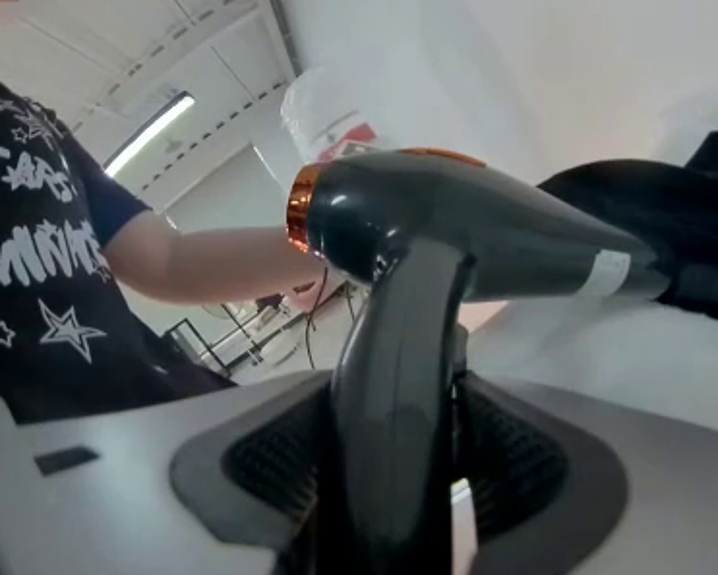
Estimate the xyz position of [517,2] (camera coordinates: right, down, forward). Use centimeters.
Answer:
(29.0, -51.9, 33.4)

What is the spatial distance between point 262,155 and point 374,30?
3130mm

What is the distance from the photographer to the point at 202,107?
9.051 feet

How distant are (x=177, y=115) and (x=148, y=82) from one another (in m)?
0.374

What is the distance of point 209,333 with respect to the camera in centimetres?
377.7

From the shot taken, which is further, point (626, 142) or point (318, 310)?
point (318, 310)

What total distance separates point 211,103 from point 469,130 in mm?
3285

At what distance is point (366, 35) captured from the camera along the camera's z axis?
95.6 cm

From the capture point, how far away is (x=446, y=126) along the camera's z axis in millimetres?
937

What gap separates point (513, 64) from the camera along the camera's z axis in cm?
46.5

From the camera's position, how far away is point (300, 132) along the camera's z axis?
0.749m

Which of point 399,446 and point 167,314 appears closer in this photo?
point 399,446

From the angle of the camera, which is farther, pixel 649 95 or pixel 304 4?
pixel 304 4

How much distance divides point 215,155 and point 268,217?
44.22 inches

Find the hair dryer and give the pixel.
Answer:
(482,227)

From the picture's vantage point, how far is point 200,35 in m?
1.630

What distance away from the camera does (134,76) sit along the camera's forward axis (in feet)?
5.509

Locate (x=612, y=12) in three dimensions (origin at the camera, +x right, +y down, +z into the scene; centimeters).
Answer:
(36.7, -38.2, 21.0)
